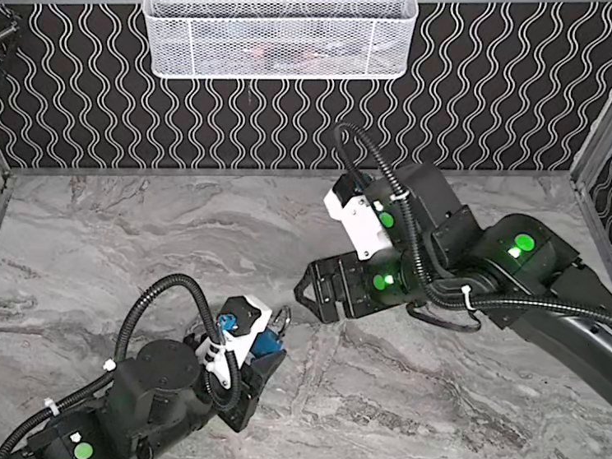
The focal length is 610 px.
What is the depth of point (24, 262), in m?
1.089
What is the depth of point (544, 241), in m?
0.485
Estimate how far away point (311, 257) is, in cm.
110.6
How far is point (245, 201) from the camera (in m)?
1.186
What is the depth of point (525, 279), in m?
0.466
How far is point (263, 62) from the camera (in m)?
0.908
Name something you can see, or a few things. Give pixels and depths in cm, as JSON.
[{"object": "white mesh basket", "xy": [368, 39], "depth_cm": 88.3}]
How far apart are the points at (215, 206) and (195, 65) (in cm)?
32.6
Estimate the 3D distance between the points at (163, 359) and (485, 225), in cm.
79.6
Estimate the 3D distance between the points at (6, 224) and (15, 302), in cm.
18.2
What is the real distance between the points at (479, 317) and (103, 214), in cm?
83.0
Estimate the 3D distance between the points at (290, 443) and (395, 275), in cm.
40.7
